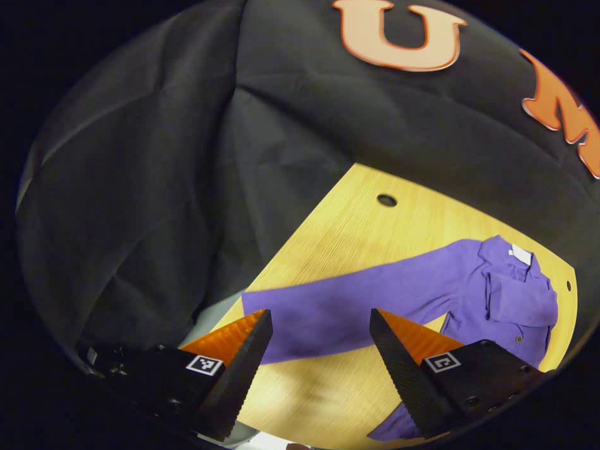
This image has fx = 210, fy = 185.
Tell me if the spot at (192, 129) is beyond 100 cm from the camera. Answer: No.
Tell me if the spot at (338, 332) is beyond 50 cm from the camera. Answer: No.
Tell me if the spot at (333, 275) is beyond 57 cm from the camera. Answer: No.
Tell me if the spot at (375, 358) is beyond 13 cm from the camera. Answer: Yes.
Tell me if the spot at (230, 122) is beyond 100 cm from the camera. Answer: No.
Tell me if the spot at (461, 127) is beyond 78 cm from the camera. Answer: No.
